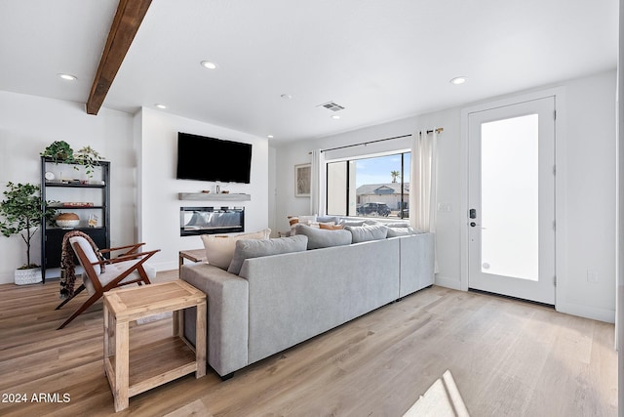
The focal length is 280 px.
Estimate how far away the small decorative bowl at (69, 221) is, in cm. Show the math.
Edges: (55, 220), (80, 220)
Actual size: about 34.6 cm
Size in the image = 80 - 55 = 25 px
Distance from the camera = focal length * actual size / size in the image = 280 * 34.6 / 25 = 387.5 cm
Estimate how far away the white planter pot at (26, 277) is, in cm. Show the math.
Edges: (14, 277), (41, 275)
Actual size: about 37.3 cm
Size in the image = sqrt((41 - 14)^2 + (277 - 275)^2) = 27 px
Distance from the camera = focal length * actual size / size in the image = 280 * 37.3 / 27 = 386.8 cm
